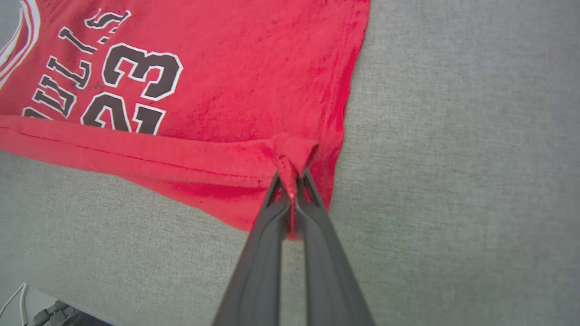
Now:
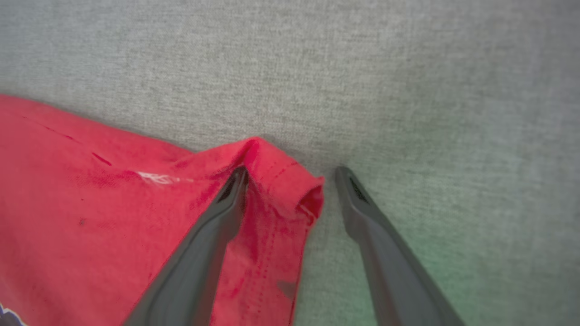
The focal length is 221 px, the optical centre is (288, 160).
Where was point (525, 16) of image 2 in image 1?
out of view
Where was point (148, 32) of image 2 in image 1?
out of view
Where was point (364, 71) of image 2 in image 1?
out of view
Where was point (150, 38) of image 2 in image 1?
out of view
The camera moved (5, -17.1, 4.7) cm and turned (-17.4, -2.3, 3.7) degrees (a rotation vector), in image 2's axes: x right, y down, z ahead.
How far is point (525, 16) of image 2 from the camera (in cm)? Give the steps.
Match in image 1: out of view, so can't triangulate
Depth: about 6.8 cm
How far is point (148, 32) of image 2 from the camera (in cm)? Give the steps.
Match in image 1: out of view, so can't triangulate
Depth: about 9.3 cm
